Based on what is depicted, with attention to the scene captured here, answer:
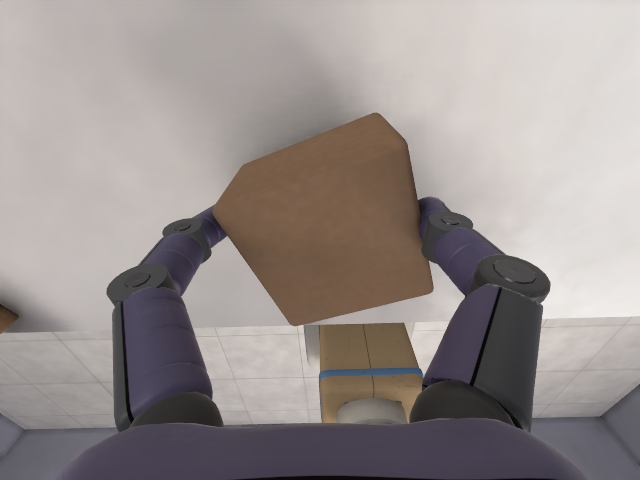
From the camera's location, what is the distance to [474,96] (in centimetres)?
16.7

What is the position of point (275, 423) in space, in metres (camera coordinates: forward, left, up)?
(2.341, 0.394, -1.627)

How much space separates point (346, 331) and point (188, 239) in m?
0.477

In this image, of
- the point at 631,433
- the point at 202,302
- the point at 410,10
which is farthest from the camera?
the point at 631,433

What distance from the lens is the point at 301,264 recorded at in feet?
0.436

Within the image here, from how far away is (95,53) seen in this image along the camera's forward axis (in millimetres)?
153

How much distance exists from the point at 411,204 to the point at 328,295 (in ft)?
0.217

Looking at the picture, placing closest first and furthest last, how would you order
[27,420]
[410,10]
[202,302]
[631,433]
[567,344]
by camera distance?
[410,10] → [202,302] → [567,344] → [631,433] → [27,420]

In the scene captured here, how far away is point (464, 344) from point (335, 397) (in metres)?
0.459

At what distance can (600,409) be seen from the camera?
2.239 meters

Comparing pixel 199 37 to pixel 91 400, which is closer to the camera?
pixel 199 37

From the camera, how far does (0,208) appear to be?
208 millimetres

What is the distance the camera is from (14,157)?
0.609ft

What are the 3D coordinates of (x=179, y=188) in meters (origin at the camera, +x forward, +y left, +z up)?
(0.200, 0.106, 0.039)

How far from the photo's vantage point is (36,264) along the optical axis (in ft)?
0.785

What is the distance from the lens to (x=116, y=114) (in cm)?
17.1

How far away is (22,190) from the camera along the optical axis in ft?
0.655

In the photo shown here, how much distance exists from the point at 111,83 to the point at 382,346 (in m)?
0.517

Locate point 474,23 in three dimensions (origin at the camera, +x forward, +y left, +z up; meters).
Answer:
(0.147, -0.086, 0.120)

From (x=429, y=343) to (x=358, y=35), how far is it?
187.5cm

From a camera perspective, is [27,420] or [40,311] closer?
[40,311]

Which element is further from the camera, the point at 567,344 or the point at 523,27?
the point at 567,344

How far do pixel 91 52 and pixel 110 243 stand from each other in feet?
0.467
